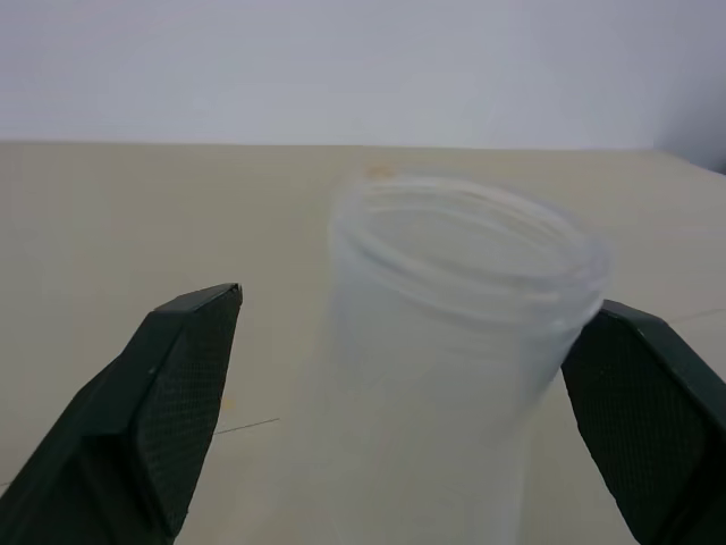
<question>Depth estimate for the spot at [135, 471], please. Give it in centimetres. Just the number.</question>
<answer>6</answer>
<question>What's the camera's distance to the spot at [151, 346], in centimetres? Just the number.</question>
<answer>7</answer>
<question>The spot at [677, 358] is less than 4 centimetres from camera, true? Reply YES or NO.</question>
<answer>NO.</answer>
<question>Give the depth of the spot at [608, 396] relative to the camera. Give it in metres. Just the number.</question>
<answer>0.08</answer>
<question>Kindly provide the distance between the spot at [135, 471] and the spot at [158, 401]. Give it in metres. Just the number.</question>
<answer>0.01</answer>
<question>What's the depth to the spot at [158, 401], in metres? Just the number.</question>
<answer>0.06</answer>
